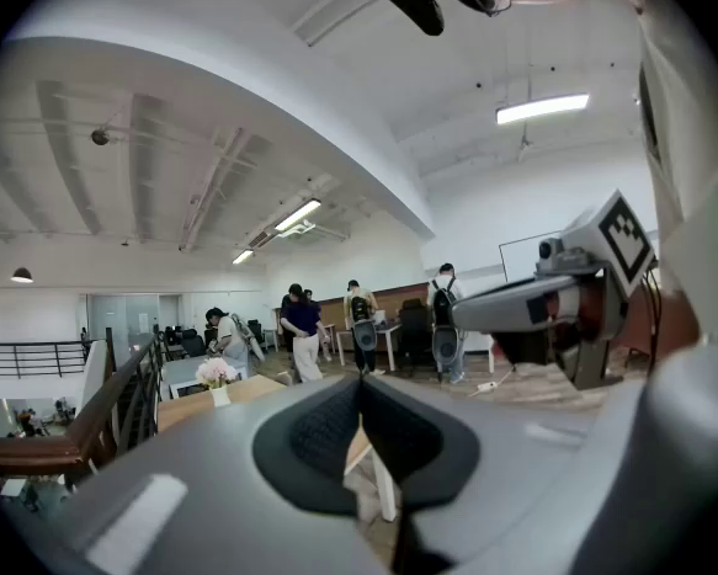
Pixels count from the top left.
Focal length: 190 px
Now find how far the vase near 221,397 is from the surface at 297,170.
Approximately 3195 mm.
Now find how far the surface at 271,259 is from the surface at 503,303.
Approximately 6948 mm.
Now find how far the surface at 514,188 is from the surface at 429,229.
Approximately 1755 mm.
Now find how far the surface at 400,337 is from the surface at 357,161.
Approximately 2956 mm.
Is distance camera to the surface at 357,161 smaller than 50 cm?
No.
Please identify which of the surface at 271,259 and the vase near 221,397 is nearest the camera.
The vase near 221,397 is closer.
